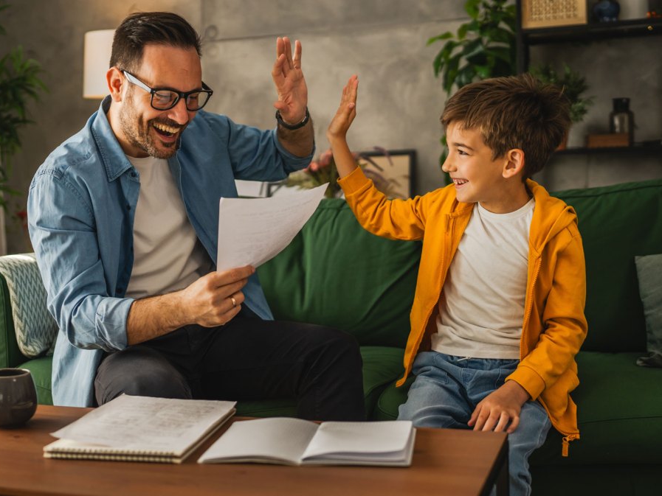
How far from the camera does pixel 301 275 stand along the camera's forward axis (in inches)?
90.8

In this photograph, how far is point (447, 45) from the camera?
11.2 feet

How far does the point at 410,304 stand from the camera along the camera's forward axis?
86.7 inches

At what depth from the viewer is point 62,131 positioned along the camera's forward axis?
4.18 m

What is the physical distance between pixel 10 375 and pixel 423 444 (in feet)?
2.19

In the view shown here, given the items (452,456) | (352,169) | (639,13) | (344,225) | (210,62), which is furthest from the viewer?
(210,62)

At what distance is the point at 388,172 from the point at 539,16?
0.93m

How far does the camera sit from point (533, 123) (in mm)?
1774

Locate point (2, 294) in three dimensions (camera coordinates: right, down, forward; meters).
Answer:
(-0.83, 0.12, 2.00)

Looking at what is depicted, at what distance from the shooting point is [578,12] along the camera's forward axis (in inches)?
129

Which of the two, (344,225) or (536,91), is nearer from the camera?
(536,91)

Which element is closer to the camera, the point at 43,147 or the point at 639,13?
the point at 639,13

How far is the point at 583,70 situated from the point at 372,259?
5.99ft

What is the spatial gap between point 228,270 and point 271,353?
35 centimetres

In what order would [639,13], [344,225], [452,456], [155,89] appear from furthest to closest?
[639,13]
[344,225]
[155,89]
[452,456]

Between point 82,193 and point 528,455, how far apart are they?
1029 mm

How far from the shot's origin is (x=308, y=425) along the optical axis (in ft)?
4.00

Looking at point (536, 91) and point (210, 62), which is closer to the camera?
point (536, 91)

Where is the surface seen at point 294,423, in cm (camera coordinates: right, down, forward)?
(-6, 27, 121)

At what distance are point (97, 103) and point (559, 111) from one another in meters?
2.97

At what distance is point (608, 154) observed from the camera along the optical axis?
3535 millimetres

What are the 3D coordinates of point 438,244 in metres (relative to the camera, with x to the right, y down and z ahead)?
(0.24, -0.01, 1.83)

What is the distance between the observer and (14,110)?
13.8ft
